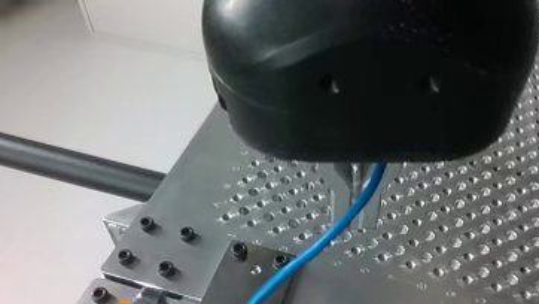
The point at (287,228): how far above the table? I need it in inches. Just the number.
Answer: 0.0
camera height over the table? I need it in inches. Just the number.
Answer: 10.7
